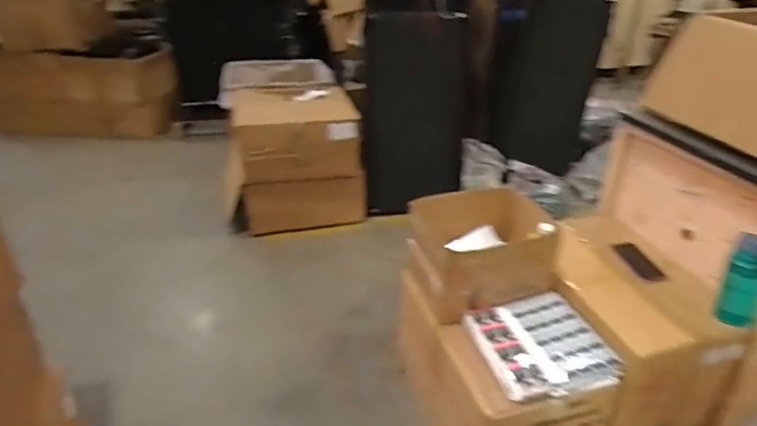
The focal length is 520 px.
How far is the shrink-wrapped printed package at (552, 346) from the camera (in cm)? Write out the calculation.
Edge pixels: (462, 318), (622, 376)
Real size ≈ 41.8 cm
Size in pixels = √((622 − 462)² + (376 − 318)²) = 170 px
Distance = focal length × real size ÷ size in pixels = 520 × 41.8 ÷ 170 = 127.9 cm
